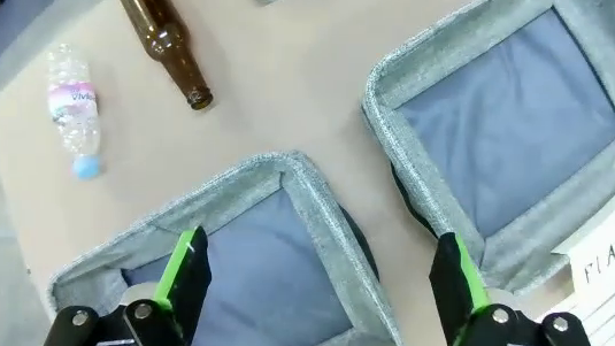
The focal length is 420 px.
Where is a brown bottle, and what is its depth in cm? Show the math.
Pixel: (164, 38)
Endpoints: (145, 51), (186, 30)
Span in the image = sqrt((186 - 145)**2 + (51 - 30)**2) = 46 px
True span ~ 5.1 cm
Distance from the camera = focal length * true span / span in the image = 420 * 5.1 / 46 = 46.6 cm
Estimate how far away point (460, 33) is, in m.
0.353
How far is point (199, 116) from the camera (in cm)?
45.3
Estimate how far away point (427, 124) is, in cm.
39.7
